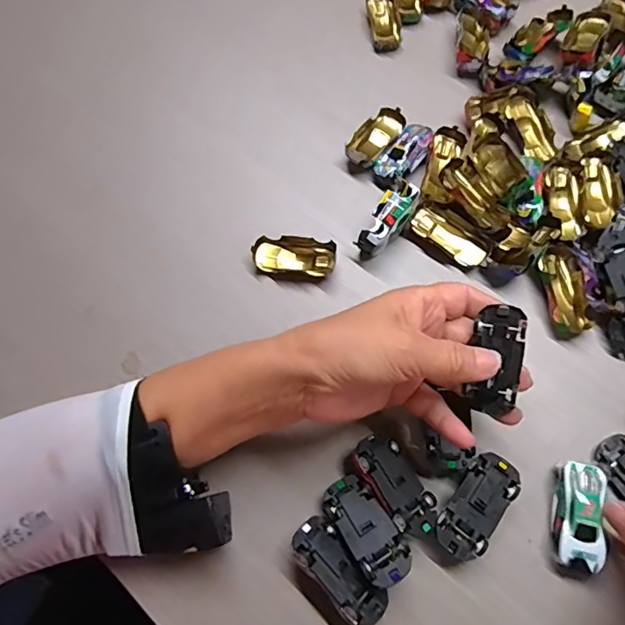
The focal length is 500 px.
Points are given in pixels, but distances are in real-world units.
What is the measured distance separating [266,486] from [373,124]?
30.8 centimetres

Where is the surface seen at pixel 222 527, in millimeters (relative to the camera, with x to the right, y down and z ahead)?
(-53, 126, 292)

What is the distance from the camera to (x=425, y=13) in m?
0.490

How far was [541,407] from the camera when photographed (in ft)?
1.121

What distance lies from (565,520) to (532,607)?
0.055 metres

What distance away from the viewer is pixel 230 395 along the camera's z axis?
0.278 m

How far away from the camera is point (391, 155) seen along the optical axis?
16.10 inches

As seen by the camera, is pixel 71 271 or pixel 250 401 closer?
pixel 250 401

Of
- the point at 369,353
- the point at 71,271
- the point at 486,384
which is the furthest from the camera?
the point at 71,271

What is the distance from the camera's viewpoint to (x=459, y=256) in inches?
14.92

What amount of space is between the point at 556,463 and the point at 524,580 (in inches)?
2.92

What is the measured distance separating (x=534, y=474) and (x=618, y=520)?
51 millimetres

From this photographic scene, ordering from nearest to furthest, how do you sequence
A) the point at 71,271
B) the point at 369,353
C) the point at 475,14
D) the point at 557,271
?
the point at 369,353 < the point at 557,271 < the point at 475,14 < the point at 71,271

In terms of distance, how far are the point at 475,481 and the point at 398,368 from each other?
0.331ft

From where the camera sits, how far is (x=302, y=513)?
12.62 inches

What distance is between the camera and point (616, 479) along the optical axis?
31.7 centimetres

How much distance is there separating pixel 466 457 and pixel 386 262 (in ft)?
0.520

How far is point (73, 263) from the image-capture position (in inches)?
47.30

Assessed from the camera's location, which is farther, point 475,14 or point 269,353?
point 475,14

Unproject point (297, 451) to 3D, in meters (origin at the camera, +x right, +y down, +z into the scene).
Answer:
(-0.010, 0.094, 0.337)

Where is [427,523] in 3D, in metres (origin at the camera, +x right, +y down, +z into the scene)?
(0.070, 0.128, 0.303)

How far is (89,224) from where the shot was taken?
1.122m

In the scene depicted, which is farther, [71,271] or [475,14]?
[71,271]
